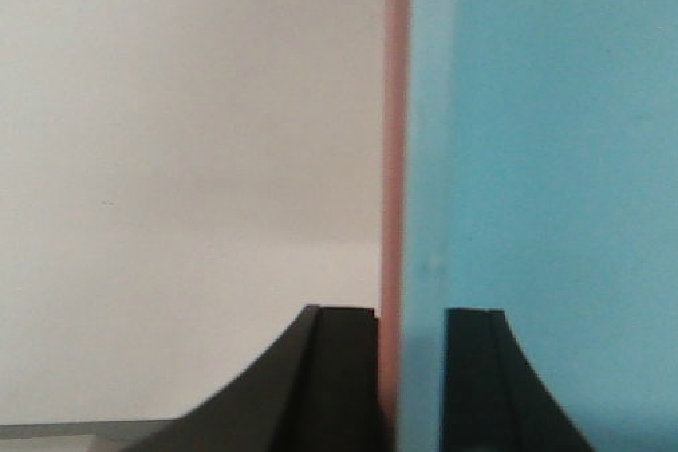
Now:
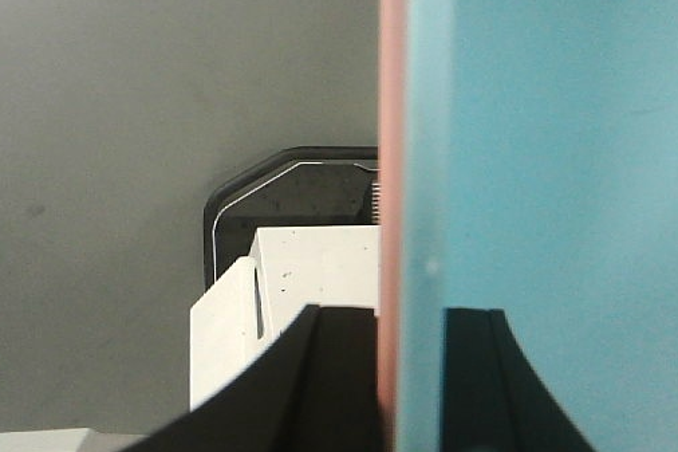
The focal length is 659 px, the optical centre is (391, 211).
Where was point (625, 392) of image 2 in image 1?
[655, 406]
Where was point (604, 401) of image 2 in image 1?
[634, 416]
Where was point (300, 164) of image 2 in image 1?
hidden
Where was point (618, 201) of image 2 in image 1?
[649, 203]
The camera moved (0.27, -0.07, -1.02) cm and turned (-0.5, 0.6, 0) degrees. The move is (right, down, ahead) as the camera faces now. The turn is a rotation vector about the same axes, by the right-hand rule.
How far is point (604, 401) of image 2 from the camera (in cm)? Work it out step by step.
Match in image 1: (634, 416)
Lens distortion: small
Without the rotation = (634, 416) rotated by (0.5, -0.6, 0) degrees = (626, 409)
Parallax in x = 626 - 604 = 22 px
Pixels from centre = 626 - 391 = 235 px
Depth = (focal length * move right - pixels from centre * move ahead) / parallax = (659 * 0.27 - 235 * (-1.02)) / 22 = (177.93 - (-239.7)) / 22 = 417.63 / 22 = 19.0 cm
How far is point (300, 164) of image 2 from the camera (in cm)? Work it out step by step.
Match in image 1: hidden, so can't triangulate
Depth ~ 113.2 cm
